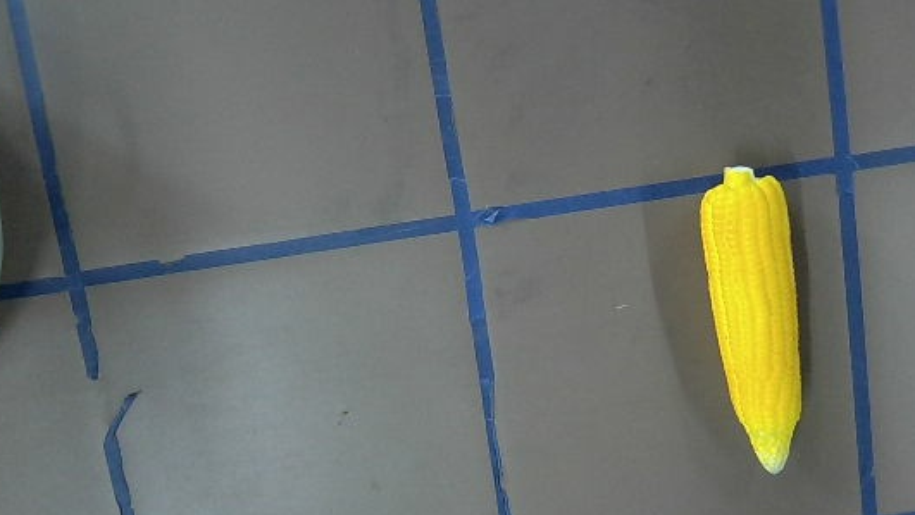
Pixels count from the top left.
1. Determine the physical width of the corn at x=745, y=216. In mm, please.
46 mm
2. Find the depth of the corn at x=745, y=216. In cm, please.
45.2 cm
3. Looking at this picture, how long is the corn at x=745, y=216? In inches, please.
7.3 in
